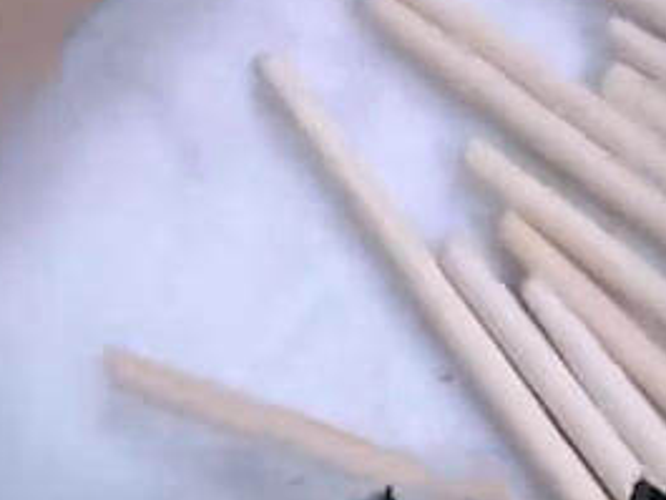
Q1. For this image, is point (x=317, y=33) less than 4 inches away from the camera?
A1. No

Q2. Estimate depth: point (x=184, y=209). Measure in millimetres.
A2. 152

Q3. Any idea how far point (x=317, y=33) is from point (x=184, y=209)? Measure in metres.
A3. 0.029

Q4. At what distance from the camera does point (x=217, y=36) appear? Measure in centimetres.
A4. 15.6

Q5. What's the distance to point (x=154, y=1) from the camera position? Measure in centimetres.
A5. 15.8

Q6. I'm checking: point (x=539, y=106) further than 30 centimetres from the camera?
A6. No

